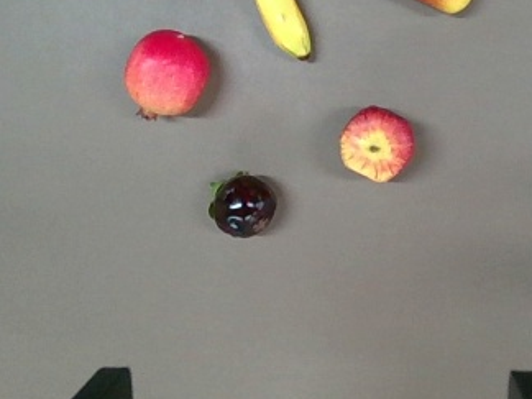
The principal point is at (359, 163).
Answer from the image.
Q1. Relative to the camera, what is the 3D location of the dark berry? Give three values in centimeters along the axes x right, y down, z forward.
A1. (-10.9, 4.0, 59.8)

